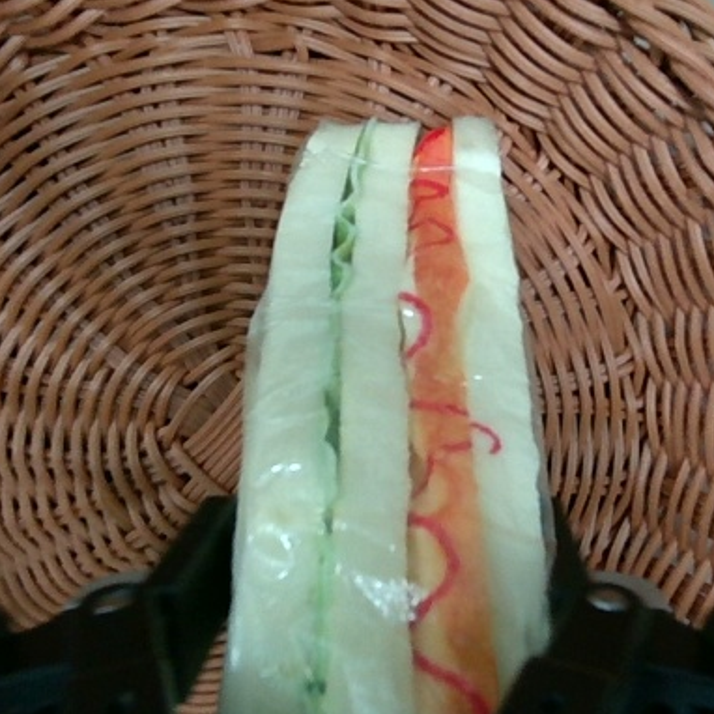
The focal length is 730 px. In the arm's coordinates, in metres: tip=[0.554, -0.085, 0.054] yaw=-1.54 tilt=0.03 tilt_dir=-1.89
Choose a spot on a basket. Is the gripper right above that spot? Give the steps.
Basket: at (103, 32)
Spot straight below the gripper: (388, 525)
Error right in the picture ≈ -0.070 m
Error up in the picture ≈ 0.114 m
Picture right, in the arm's axes = (cos(yaw), sin(yaw)) = (cos(-1.54), sin(-1.54)) = (0.031, -1.000)
Picture up, in the arm's axes = (-sin(yaw), cos(yaw)) = (1.000, 0.031)
Move = error right * picture right + error up * picture up = -0.070 * (0.031, -1.000) + 0.114 * (1.000, 0.031) = (0.112, 0.074) m
Target = tip + move = (0.554, -0.085) + (0.112, 0.074) = (0.666, -0.011) m
Distance to move = sqrt(0.112^2 + 0.074^2) = 0.134 m
Lined up (within 0.02 m)? 0.134 >= 0.02, so no
